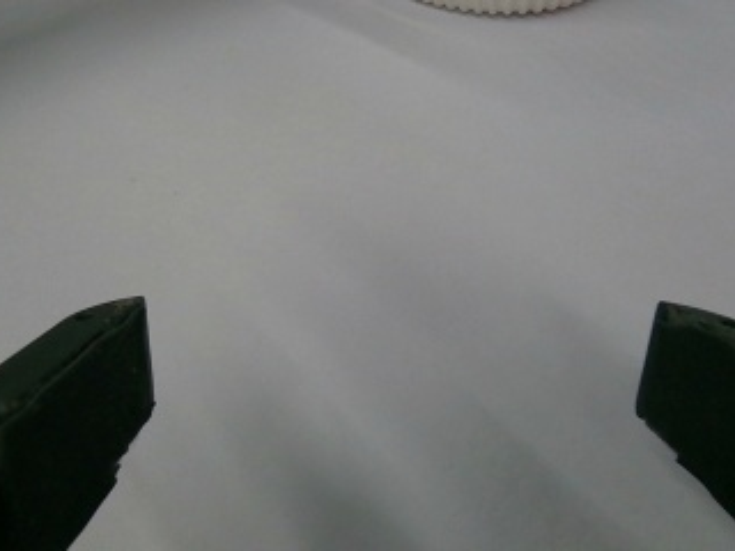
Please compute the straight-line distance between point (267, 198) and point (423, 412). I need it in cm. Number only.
9.8

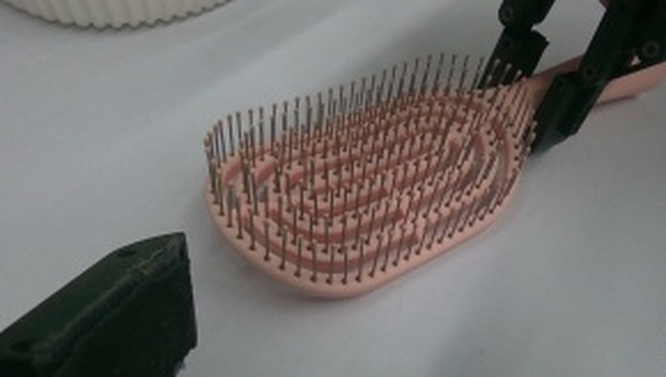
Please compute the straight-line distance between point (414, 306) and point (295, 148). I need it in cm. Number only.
7.4

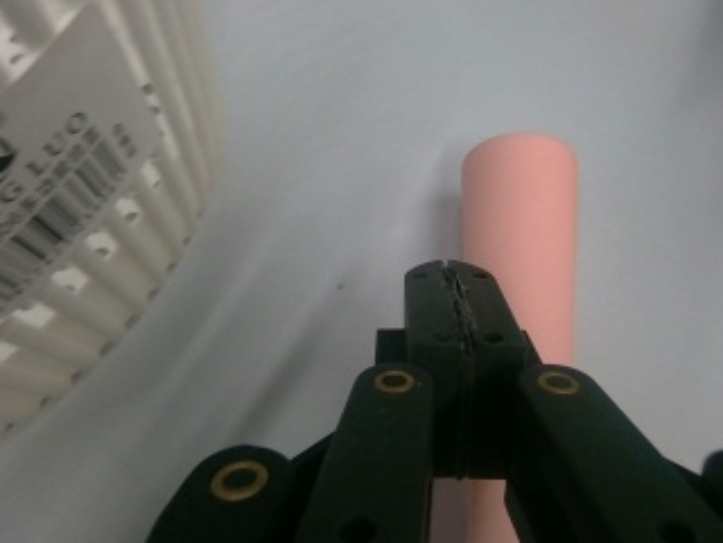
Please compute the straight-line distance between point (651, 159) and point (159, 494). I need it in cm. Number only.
17.1

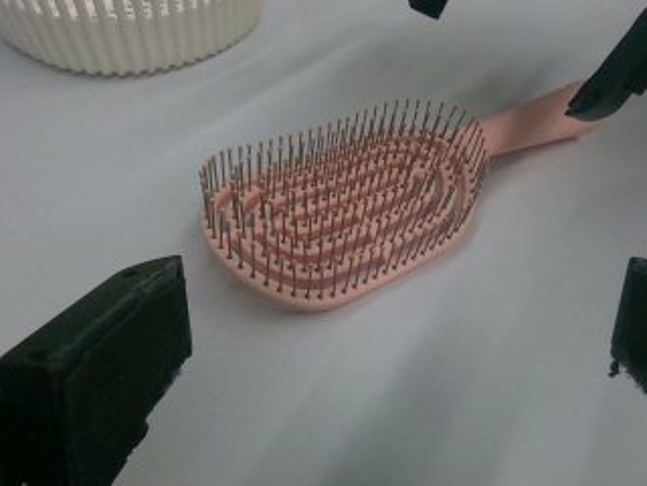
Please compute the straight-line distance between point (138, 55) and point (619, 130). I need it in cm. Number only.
28.2

